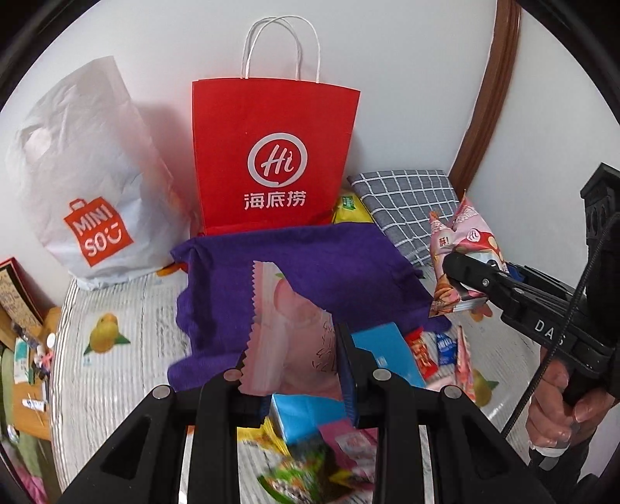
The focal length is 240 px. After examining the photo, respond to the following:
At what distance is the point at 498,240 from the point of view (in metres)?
0.53

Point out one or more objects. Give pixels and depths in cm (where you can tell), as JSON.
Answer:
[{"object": "flat pink peach-print packet", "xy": [286, 322]}, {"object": "purple towel", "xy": [310, 268], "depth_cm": 37.9}, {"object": "white plastic shopping bag", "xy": [89, 186]}]

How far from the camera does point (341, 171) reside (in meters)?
0.35

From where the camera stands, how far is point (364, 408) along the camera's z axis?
0.07m

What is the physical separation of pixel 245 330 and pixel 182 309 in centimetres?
8.3

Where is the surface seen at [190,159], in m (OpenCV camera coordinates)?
(-0.196, -0.187, 0.343)

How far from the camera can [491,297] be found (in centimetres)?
11.6

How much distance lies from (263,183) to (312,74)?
0.724ft

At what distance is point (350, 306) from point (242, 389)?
278 mm

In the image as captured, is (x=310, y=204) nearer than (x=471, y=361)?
No

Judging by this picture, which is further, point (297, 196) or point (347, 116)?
point (297, 196)

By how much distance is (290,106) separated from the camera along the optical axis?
0.25 meters

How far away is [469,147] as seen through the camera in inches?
19.67

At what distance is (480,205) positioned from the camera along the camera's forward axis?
559 millimetres

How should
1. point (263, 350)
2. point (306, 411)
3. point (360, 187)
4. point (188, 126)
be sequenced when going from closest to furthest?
1. point (263, 350)
2. point (306, 411)
3. point (188, 126)
4. point (360, 187)

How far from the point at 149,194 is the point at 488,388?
0.55 meters

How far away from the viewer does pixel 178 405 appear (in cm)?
6.3

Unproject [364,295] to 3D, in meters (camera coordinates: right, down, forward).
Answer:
(0.089, 0.039, 0.353)
